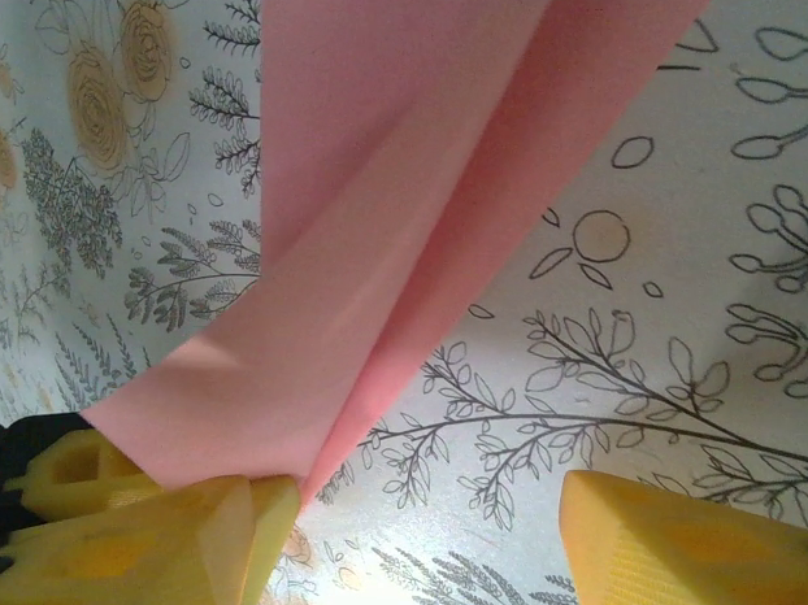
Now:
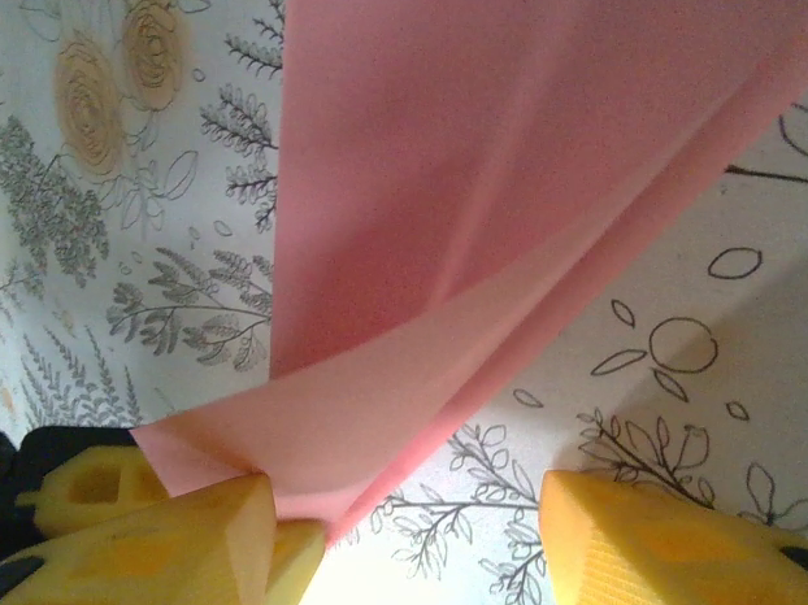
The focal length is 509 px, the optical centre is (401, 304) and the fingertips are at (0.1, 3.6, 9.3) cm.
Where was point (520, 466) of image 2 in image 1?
[481, 378]
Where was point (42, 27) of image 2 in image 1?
[54, 43]
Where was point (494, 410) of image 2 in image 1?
[454, 329]
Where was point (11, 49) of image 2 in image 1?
[29, 68]
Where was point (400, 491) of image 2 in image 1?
[384, 423]
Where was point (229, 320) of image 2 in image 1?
[227, 285]
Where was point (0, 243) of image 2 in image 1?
[31, 250]
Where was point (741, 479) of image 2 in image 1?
[664, 355]
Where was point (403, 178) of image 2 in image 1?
[356, 125]
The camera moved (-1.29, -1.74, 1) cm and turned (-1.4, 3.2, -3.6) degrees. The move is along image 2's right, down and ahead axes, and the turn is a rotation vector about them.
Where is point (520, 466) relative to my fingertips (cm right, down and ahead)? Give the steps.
Match in image 1: (481, 378)
Lens distortion: small
Corrected for the turn = (481, 378) rotated by (1.4, -3.2, 3.6) degrees = (448, 369)
Shift in y = 369 - 466 = -97 px
Pixels from centre = 369 - 304 = 65 px
Depth = (focal length * move down - pixels from centre * move ahead) / shift = (509 * (-1.74) - 65 * 1) / (-97) = (-885.66 - 65) / (-97) = -950.66 / (-97) = 9.8 cm
Right of the camera = (x - centre x) * depth / focal length = (520 - 401) * 9.8 / 509 = 2.3 cm
Down from the camera = (y - centre y) * depth / focal length = (466 - 304) * 9.8 / 509 = 3.1 cm
Offset = (right, down, depth) - fingertips = (2.3, 3.1, 9.8) - (0.1, 3.6, 9.3) = (2.2, -0.5, 0.5) cm
Would closing now pinch that exact spot? maybe
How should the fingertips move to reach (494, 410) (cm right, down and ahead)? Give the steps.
Match in image 1: (454, 329)
Lens distortion: small
Corrected for the turn = (454, 329) rotated by (1.4, -3.2, 3.6) degrees = (424, 319)
Shift in y = 319 - 410 = -91 px
Pixels from centre = 319 - 304 = 15 px
Depth = (focal length * move down - pixels from centre * move ahead) / shift = (509 * (-1.74) - 15 * 1) / (-91) = (-885.66 - 15) / (-91) = -900.66 / (-91) = 9.9 cm
Right of the camera = (x - centre x) * depth / focal length = (494 - 401) * 9.9 / 509 = 1.8 cm
Down from the camera = (y - centre y) * depth / focal length = (410 - 304) * 9.9 / 509 = 2.1 cm
Offset = (right, down, depth) - fingertips = (1.8, 2.1, 9.9) - (0.1, 3.6, 9.3) = (1.7, -1.5, 0.6) cm
Would closing now pinch that exact spot? maybe
